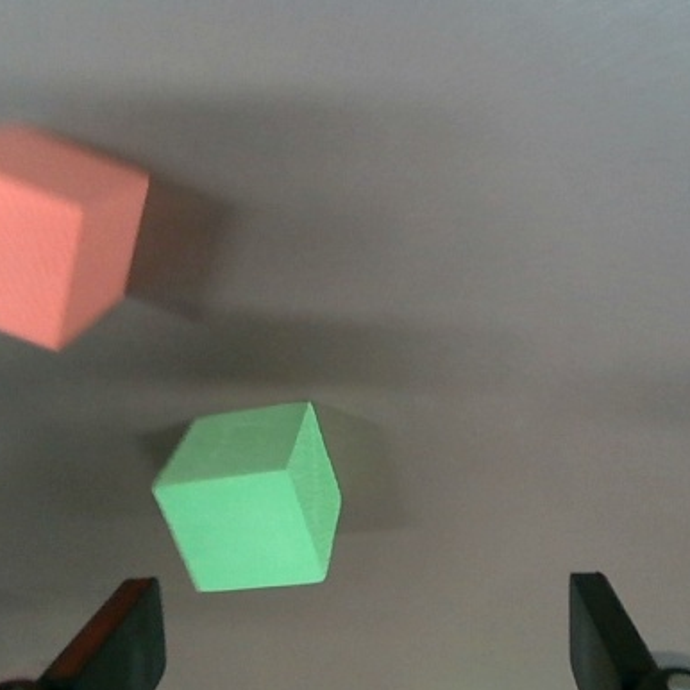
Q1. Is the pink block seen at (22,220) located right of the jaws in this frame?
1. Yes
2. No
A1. 2

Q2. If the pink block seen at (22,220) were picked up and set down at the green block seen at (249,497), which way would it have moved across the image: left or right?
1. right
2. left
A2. 1

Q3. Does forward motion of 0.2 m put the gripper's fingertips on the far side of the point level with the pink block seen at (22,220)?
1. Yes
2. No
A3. 1

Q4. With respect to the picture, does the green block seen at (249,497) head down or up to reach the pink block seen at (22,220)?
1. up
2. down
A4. 1

